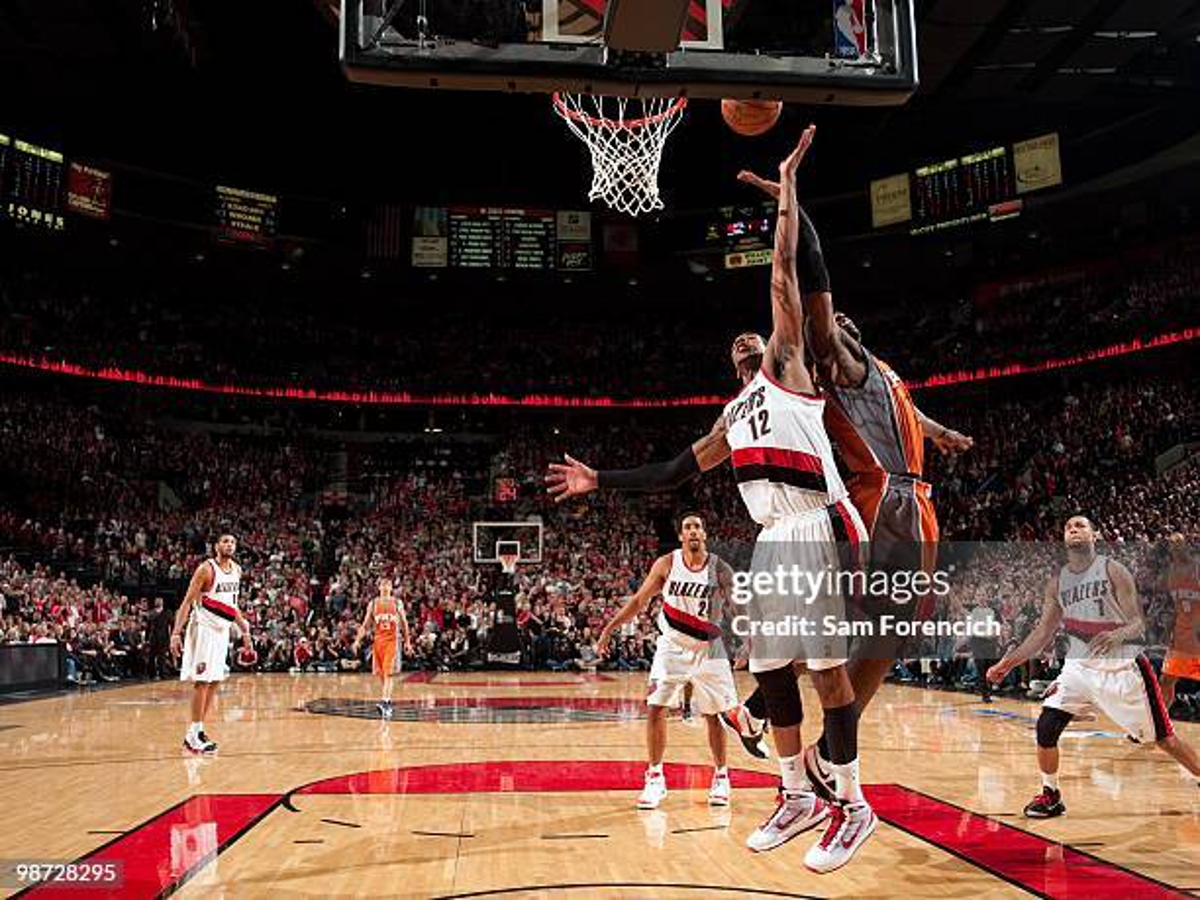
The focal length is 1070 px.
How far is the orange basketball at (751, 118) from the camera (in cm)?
534.0
